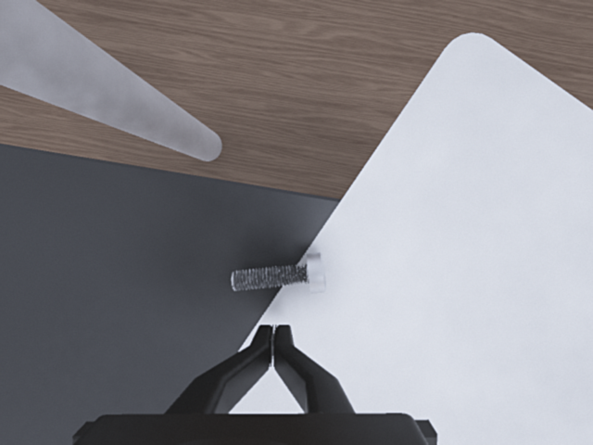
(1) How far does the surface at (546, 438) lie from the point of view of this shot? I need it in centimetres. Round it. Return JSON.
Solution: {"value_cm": 17}
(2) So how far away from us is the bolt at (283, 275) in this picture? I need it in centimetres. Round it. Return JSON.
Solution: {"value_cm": 15}
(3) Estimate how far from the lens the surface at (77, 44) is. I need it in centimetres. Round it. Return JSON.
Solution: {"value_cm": 28}
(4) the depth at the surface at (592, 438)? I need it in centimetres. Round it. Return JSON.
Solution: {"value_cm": 17}
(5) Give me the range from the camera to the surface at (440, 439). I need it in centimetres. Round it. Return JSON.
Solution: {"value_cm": 17}
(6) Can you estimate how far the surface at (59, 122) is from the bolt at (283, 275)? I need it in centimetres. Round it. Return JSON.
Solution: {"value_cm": 100}
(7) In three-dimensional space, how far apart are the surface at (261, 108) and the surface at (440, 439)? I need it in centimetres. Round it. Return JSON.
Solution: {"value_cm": 79}
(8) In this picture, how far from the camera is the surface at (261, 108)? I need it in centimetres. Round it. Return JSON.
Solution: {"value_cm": 77}
